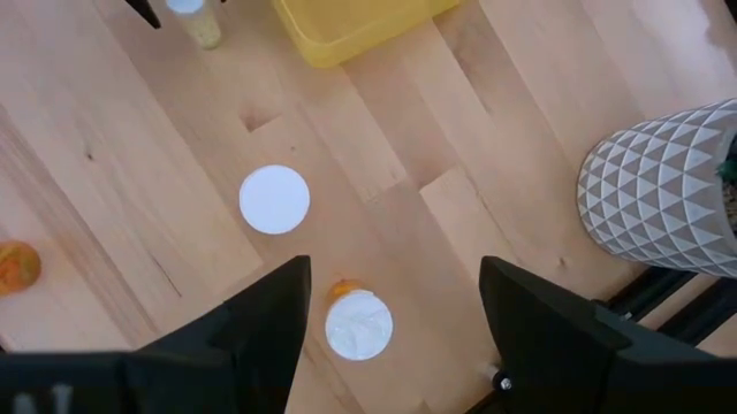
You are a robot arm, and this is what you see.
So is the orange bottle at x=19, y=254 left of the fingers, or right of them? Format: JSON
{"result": "left"}

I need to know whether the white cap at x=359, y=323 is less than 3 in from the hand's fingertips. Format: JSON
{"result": false}

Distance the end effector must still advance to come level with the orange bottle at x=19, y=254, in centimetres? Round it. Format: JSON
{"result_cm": 13}

